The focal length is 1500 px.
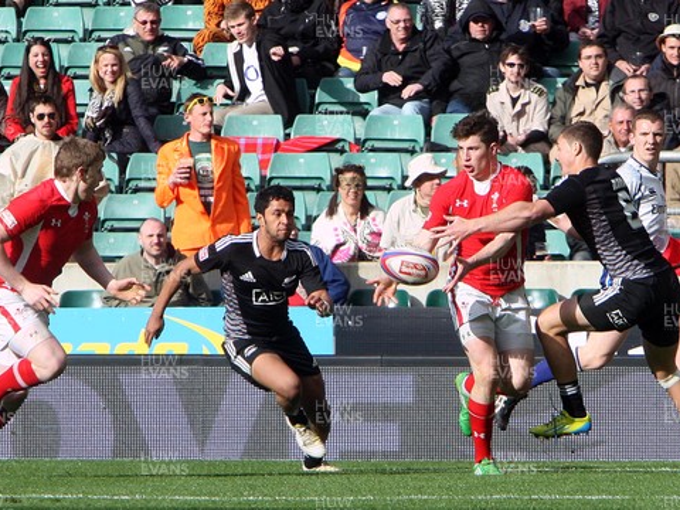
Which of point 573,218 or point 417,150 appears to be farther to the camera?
point 417,150

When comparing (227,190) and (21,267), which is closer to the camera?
(21,267)

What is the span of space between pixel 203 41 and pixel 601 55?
479 centimetres

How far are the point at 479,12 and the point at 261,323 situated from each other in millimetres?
6213

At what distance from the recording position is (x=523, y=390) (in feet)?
30.3

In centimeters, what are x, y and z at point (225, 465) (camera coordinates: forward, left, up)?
(1055, 80, -148)

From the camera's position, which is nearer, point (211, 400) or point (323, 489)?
point (323, 489)

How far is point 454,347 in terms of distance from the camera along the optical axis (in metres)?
11.7

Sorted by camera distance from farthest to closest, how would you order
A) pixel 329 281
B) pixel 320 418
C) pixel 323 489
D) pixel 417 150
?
1. pixel 417 150
2. pixel 329 281
3. pixel 320 418
4. pixel 323 489

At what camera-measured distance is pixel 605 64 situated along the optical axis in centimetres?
1416

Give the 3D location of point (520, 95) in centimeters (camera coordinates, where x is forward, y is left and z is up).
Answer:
(1410, -170, 150)

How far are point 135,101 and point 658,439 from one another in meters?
6.31

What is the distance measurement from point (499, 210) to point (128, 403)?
3.61 metres

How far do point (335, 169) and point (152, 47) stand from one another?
2837mm

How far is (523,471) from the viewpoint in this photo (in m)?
9.48

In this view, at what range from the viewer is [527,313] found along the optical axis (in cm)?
922

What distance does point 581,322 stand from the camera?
9030mm

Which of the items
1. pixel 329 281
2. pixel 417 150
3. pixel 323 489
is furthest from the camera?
pixel 417 150

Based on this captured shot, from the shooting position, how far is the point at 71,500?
24.2 ft

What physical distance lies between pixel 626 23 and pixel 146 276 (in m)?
5.78

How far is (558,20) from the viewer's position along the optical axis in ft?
50.1

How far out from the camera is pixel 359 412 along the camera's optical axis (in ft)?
36.5

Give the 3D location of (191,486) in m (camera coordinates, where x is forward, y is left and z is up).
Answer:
(8.27, 0.82, -1.28)
